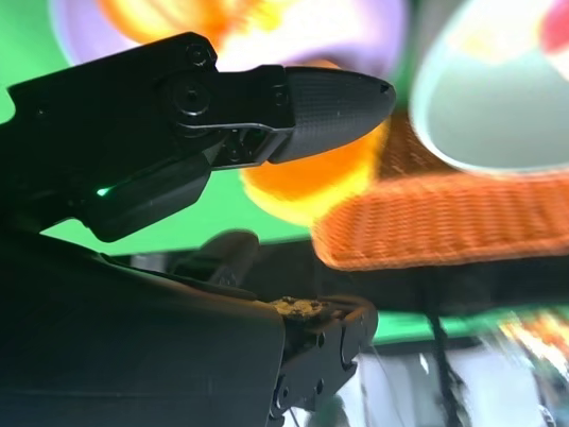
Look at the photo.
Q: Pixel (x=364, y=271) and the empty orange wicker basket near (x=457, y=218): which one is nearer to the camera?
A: The nearer one is the empty orange wicker basket near (x=457, y=218).
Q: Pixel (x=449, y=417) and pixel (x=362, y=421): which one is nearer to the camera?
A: The nearer one is pixel (x=449, y=417).
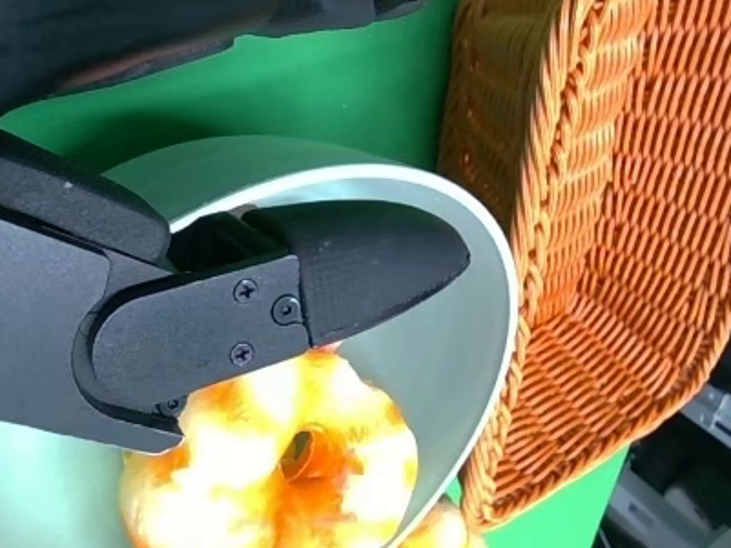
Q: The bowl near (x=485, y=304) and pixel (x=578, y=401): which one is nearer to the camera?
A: The nearer one is the bowl near (x=485, y=304).
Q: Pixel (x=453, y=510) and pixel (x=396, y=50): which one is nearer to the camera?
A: The nearer one is pixel (x=396, y=50).
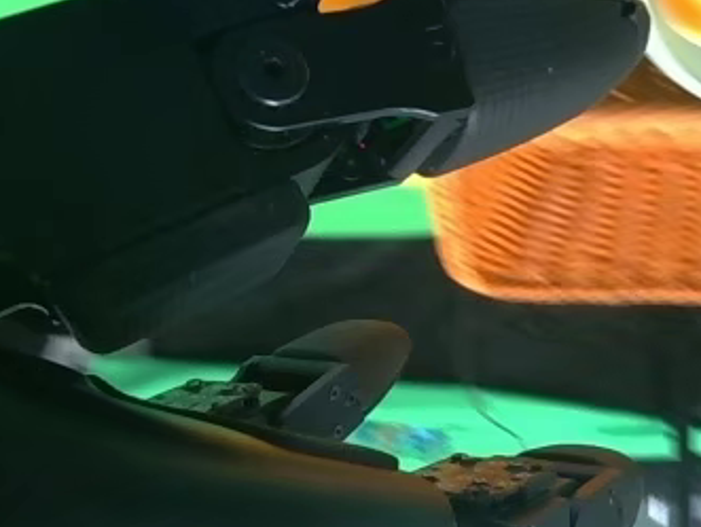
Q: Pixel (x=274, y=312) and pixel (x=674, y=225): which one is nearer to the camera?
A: The nearer one is pixel (x=674, y=225).
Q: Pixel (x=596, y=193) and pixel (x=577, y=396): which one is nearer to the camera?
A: The nearer one is pixel (x=596, y=193).
